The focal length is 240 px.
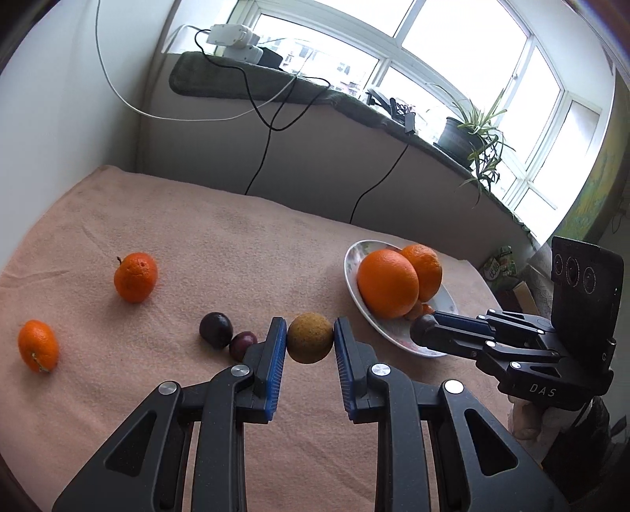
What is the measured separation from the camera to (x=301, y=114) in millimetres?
372

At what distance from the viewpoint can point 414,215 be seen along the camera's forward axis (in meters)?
0.589

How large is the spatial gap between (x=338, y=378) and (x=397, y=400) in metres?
0.138

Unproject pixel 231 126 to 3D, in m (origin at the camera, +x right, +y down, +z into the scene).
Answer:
(-0.145, -0.250, 0.380)

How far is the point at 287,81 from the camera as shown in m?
0.343

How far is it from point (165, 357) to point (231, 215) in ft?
0.653

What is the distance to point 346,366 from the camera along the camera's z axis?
8.4cm

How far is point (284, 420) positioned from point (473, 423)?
13.4cm

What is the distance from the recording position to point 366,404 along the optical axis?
0.068 metres

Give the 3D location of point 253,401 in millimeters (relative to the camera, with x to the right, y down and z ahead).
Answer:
(-19, 46, 69)

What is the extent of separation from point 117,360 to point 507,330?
306mm

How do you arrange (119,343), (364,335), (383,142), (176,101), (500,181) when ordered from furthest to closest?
(500,181) → (383,142) → (176,101) → (364,335) → (119,343)

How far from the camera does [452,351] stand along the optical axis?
0.139m

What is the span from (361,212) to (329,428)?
48.0 cm

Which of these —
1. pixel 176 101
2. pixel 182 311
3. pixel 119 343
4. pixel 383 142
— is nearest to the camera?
pixel 119 343

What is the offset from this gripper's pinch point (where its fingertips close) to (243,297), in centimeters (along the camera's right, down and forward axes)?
(-6.2, -0.2, 8.7)

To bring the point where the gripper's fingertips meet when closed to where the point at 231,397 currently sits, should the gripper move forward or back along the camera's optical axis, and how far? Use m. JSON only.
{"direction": "back", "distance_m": 0.065}

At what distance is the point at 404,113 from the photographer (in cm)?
51.2

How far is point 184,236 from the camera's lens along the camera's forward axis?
23.7 centimetres

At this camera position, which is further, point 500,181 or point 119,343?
point 500,181

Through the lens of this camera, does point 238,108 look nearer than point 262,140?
Yes

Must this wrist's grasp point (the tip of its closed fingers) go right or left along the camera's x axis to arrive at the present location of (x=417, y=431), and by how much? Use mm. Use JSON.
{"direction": "right", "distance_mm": 30}

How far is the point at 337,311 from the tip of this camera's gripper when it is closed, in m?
0.124

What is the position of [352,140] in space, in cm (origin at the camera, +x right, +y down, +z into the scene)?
(8.3, -24.2, 43.4)

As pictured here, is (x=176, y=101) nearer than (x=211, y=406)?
No

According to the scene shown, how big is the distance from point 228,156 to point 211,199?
6.49 inches

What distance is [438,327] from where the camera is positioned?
14.9 cm
